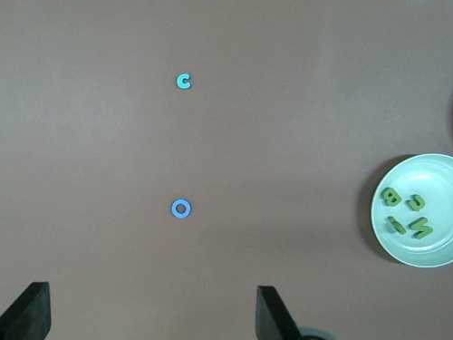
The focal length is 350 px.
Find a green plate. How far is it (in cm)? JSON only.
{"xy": [431, 177], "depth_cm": 61.4}
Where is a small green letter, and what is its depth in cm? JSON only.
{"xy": [391, 197], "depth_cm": 61.0}
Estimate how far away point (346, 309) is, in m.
0.638
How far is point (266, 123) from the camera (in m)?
0.614
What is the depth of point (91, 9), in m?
0.603
